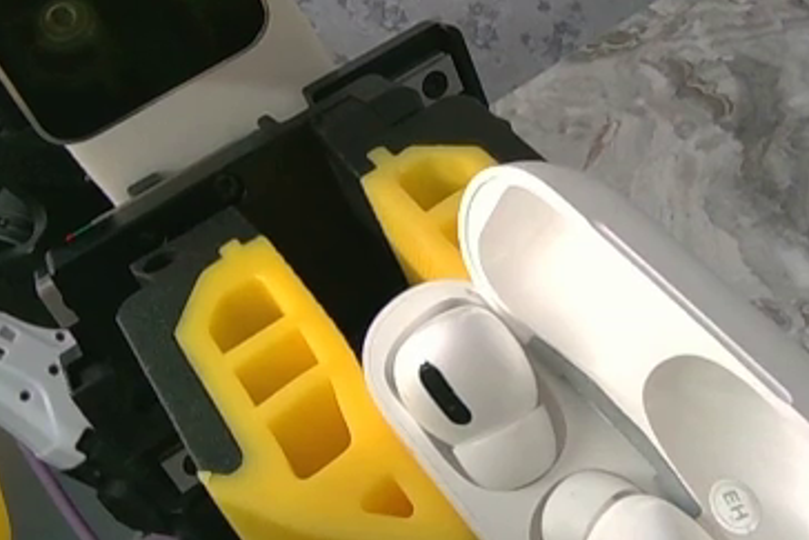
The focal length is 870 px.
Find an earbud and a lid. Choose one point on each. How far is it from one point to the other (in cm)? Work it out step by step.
Earbud: pixel (465, 378), depth ≈ 9.1 cm
Lid: pixel (796, 478), depth ≈ 7.9 cm
Gap across the image ≈ 3.0 cm
Depth gap = 9.1 - 7.9 = 1.2 cm
Distance = sqrt(gap across the image^2 + depth gap^2) = sqrt(3.0^2 + 1.2^2) = 3.2 cm
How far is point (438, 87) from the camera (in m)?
0.179
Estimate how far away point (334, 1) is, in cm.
71.0
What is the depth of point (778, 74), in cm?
58.8
